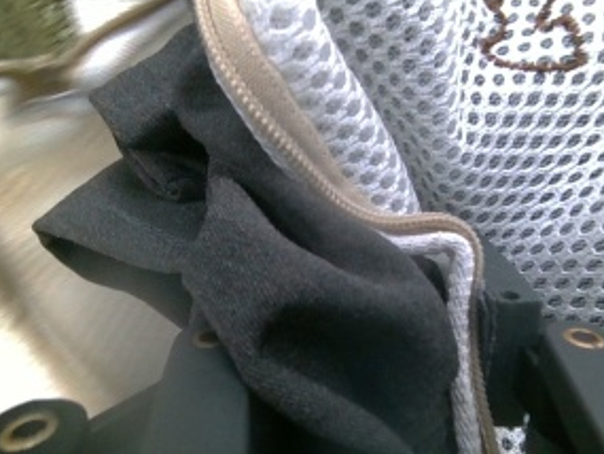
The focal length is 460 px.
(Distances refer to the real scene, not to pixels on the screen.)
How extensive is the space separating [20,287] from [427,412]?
0.519 feet

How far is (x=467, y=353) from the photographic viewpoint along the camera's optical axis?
76 mm

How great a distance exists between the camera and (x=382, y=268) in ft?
0.241

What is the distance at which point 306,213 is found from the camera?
7.7 centimetres

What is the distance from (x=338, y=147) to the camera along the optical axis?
0.080 meters

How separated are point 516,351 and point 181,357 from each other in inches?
2.10

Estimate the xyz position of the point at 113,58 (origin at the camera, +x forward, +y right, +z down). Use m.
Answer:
(0.204, -0.081, -0.073)

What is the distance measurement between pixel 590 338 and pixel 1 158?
0.723 feet

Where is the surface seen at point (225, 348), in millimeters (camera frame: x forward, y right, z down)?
(68, -11, 18)

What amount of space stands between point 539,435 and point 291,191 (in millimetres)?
56

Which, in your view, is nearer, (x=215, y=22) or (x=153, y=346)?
(x=215, y=22)

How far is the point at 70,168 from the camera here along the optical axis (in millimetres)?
201

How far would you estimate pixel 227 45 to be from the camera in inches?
2.75

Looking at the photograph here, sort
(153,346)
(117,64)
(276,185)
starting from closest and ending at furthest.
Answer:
(276,185) → (153,346) → (117,64)

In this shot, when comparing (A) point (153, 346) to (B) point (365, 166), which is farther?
(A) point (153, 346)

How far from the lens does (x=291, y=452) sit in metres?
0.068

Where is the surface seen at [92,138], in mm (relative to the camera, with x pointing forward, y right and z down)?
(205, -91, -38)

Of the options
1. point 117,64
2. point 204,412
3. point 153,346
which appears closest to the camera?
point 204,412

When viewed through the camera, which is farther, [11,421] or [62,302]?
[62,302]

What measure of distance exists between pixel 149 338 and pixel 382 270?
120 millimetres

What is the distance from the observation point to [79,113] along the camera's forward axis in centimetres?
20.8

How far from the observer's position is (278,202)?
7.8 centimetres
